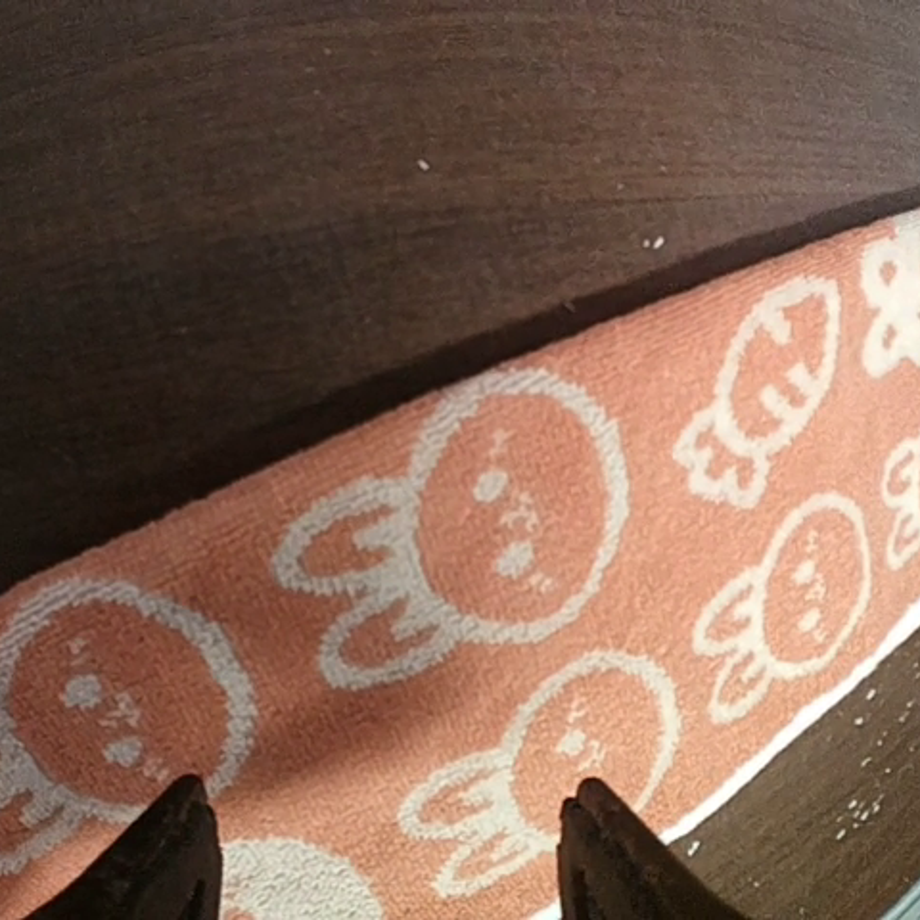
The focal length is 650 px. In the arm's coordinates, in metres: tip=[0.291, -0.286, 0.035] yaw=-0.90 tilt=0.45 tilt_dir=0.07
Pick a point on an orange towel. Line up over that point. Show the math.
Orange towel: at (620, 556)
Where the gripper would land: (361, 760)
Gap right in the image ≈ 0.053 m
Gap up in the image ≈ 0.036 m
Image right, in the arm's axes = (cos(yaw), sin(yaw)) = (cos(-0.90), sin(-0.90)) = (0.622, -0.783)
Image up, in the arm's axes = (-sin(yaw), cos(yaw)) = (0.783, 0.622)
Move = gap right · image right + gap up · image up = 0.053 · (0.622, -0.783) + 0.036 · (0.783, 0.622) = (0.061, -0.019) m
Goal = tip + move = (0.291, -0.286) + (0.061, -0.019) = (0.352, -0.305) m
Distance to move = √(0.061² + (-0.019)²) = 0.064 m
Lined up before moving (within 0.02 m)? 0.064 ≥ 0.02, so no
